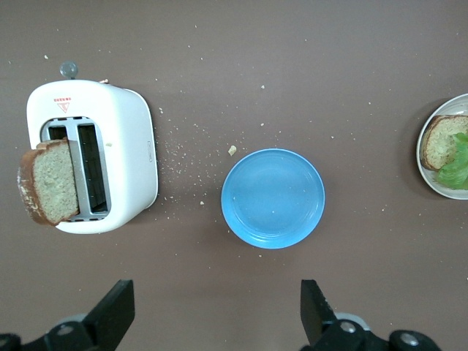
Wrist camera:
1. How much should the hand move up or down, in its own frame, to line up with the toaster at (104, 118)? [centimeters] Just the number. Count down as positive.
-12.4
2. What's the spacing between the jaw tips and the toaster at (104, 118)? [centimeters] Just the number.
31.3
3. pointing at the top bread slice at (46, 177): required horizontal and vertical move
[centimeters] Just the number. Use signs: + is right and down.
[-22.8, -4.7]
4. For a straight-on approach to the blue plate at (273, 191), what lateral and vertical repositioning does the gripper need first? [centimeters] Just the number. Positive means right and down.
[8.3, -0.2]
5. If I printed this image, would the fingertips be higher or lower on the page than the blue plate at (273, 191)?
lower
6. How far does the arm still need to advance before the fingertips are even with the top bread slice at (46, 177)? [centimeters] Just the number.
19.1
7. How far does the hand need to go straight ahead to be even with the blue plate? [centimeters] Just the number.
39.4
